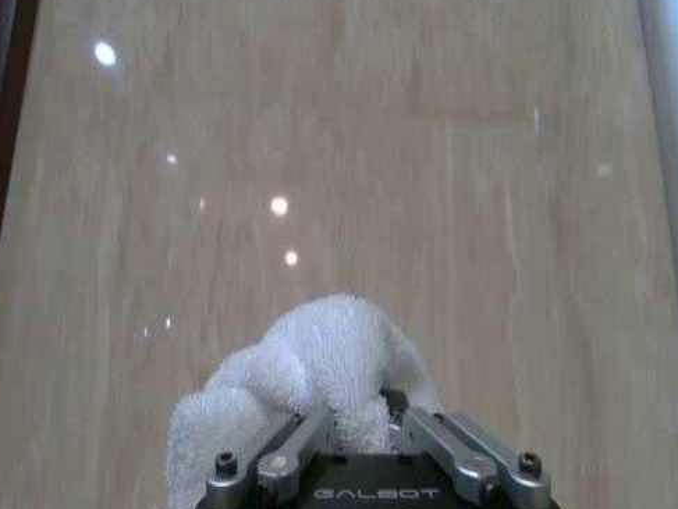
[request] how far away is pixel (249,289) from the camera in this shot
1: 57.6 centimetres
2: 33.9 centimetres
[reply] 2
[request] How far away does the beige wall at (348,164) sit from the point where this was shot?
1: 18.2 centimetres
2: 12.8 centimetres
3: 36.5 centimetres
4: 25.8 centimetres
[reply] 3
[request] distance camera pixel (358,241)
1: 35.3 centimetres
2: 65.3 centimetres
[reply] 1
